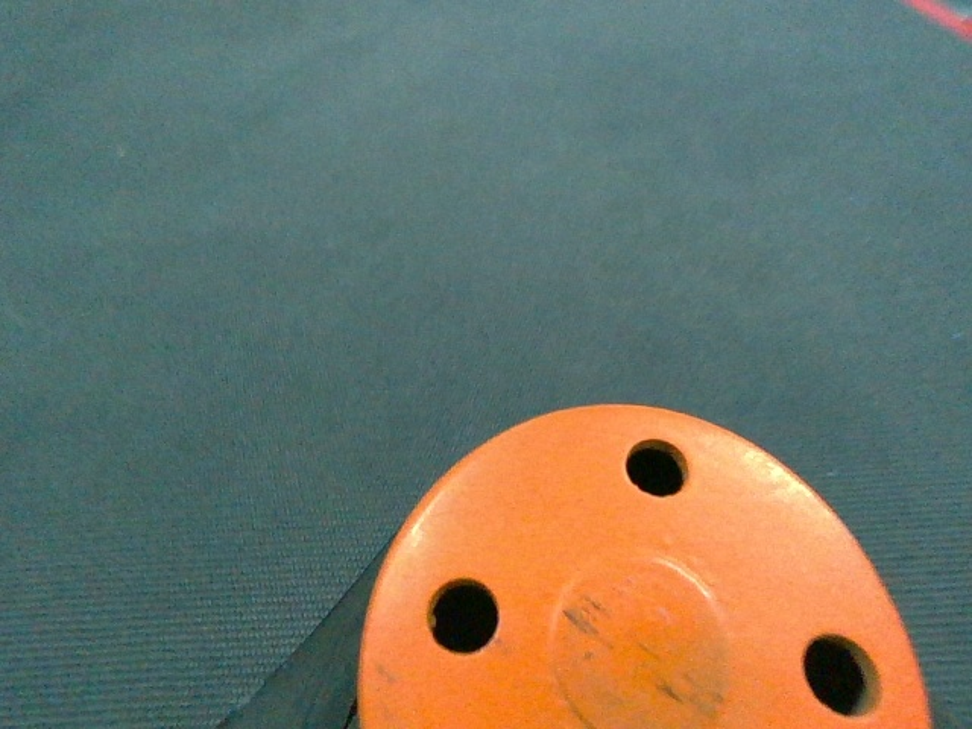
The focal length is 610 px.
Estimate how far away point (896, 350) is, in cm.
28.3
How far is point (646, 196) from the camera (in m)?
0.33
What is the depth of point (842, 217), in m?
0.36
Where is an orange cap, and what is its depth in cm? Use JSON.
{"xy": [618, 565], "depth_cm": 6.9}
